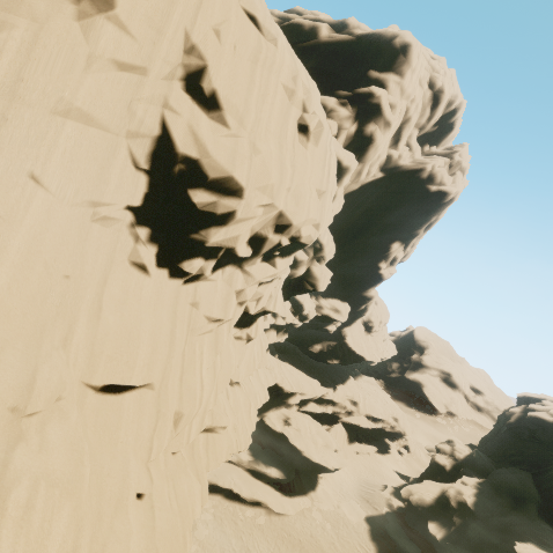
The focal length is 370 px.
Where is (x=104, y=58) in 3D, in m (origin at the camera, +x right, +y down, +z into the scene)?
(-4.16, -5.30, 10.12)

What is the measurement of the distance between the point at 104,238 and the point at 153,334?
3.06 metres

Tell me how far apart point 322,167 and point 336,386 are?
39067mm

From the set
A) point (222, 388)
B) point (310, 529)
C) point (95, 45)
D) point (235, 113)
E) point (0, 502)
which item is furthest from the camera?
point (310, 529)

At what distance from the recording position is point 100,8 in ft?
32.6

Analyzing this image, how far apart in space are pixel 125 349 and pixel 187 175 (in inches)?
230

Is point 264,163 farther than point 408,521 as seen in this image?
No

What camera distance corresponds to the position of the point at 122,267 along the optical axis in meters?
11.6

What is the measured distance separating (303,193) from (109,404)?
1072 centimetres

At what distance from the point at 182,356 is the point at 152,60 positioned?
28.9 ft

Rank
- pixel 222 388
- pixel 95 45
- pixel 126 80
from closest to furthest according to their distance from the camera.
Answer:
pixel 95 45
pixel 126 80
pixel 222 388

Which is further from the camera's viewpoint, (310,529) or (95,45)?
(310,529)

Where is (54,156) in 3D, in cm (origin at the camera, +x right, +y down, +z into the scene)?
(-516, -276, 957)

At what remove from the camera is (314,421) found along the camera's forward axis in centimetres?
4364

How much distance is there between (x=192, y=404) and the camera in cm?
1189

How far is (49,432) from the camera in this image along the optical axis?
695 cm

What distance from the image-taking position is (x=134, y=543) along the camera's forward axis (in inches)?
312

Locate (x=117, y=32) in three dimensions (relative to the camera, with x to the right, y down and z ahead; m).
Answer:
(-3.89, -5.99, 10.26)

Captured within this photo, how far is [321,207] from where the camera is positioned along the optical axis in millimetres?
17829

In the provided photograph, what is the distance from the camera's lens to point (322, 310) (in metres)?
44.3

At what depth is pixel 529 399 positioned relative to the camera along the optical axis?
4634cm

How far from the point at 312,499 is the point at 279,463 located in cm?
482

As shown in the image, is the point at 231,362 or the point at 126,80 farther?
the point at 231,362
